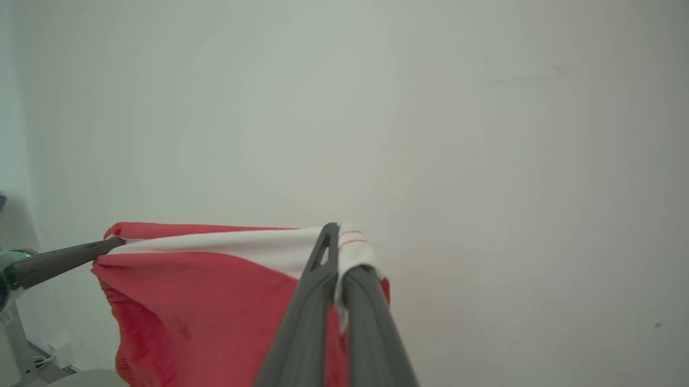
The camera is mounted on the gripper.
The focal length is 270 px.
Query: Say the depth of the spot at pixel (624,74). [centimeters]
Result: 27.1
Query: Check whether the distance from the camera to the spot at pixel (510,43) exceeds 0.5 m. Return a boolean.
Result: false
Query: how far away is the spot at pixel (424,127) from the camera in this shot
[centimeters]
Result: 30.4
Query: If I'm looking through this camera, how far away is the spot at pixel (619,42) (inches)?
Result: 10.6
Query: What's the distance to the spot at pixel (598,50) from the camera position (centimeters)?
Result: 26.9
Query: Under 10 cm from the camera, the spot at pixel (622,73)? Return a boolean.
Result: false
